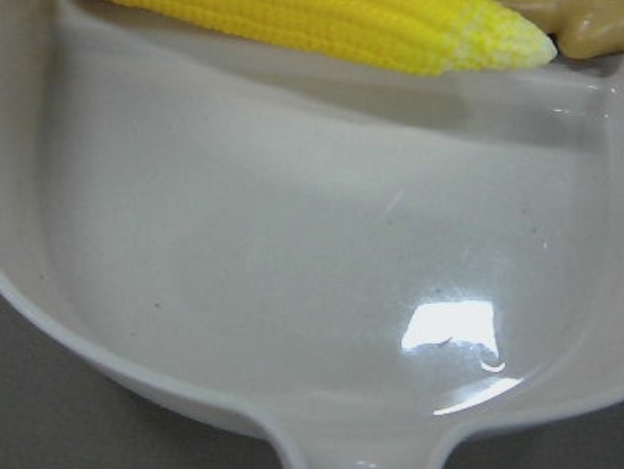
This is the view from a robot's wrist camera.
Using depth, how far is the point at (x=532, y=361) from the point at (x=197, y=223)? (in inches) That's roughly 5 inches.
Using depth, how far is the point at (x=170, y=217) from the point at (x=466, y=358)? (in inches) That's roughly 4 inches.
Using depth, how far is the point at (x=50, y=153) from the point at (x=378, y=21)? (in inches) That's roughly 5 inches.
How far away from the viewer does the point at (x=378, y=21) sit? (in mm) Its depth is about 234 millimetres.
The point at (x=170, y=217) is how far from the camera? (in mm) That's 244 millimetres.
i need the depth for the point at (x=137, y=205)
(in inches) Roughly 10 inches from the viewpoint.
